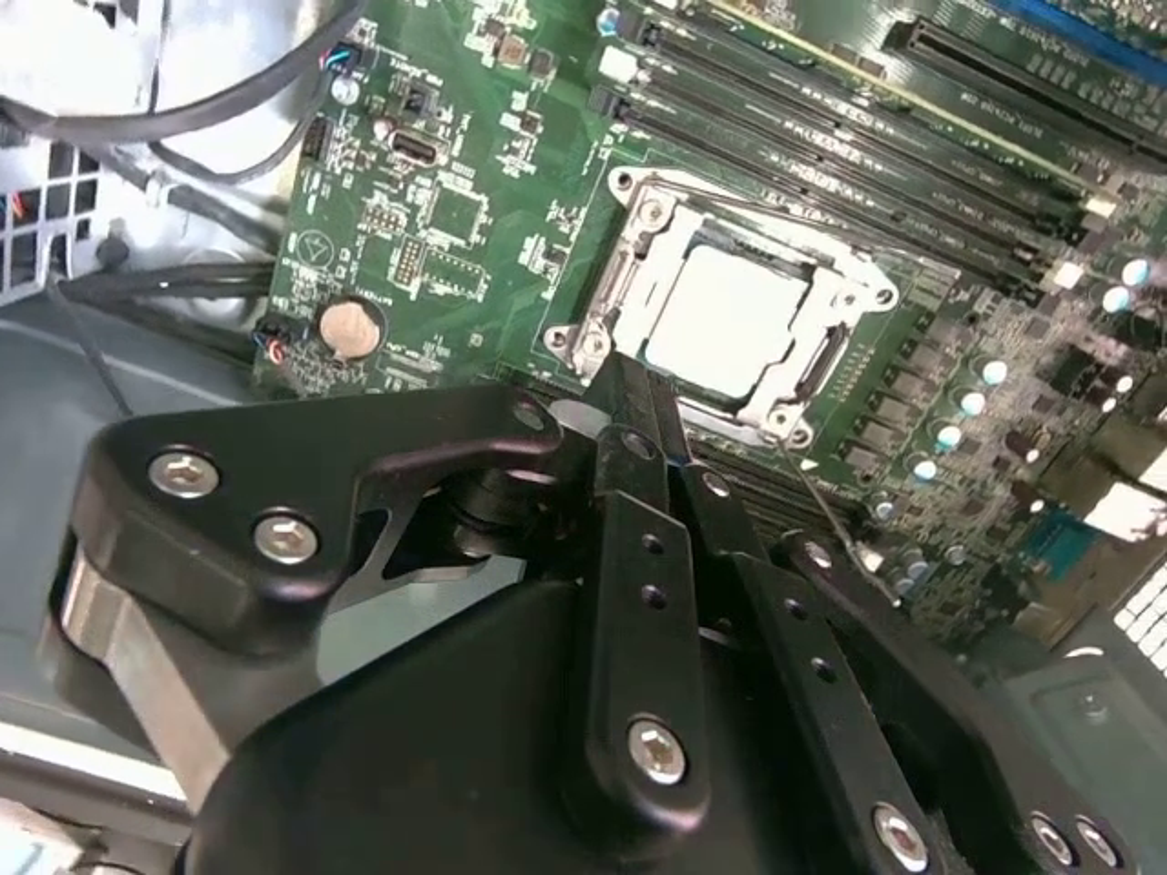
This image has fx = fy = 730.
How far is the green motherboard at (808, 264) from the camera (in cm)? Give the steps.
Physical span ≈ 27.5 cm
Edges: (333, 89), (1134, 384)
Apparent span = √((1134 − 333)² + (384 − 89)²) = 854 px
Distance from the camera = focal length × physical span ÷ apparent span = 730 × 27.5 ÷ 854 = 23.5 cm
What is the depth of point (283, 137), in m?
0.239
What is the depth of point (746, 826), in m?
0.069
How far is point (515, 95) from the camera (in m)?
0.218
